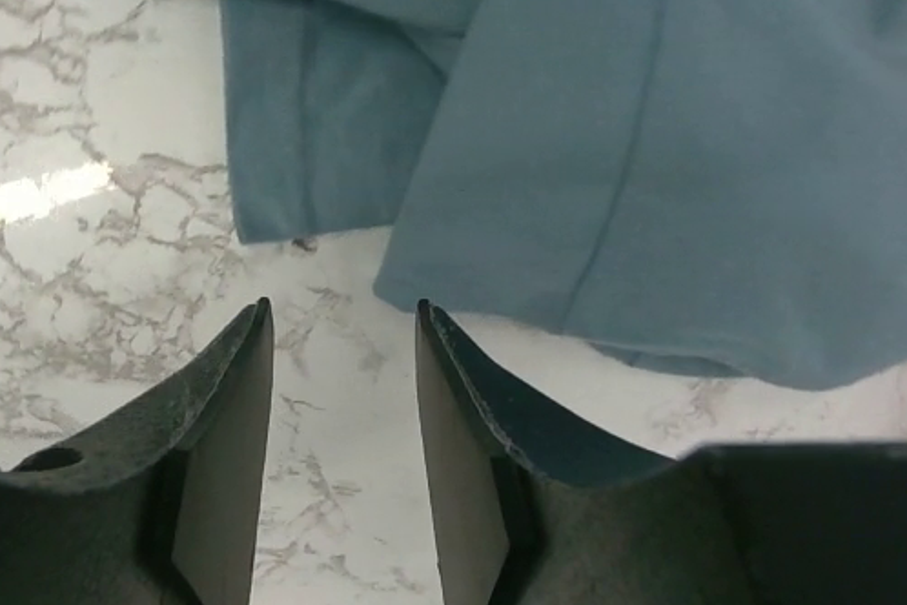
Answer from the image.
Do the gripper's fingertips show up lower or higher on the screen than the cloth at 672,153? lower
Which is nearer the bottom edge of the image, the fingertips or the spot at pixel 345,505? the spot at pixel 345,505
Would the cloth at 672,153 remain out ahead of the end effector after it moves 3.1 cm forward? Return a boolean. true
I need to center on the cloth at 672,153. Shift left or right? right
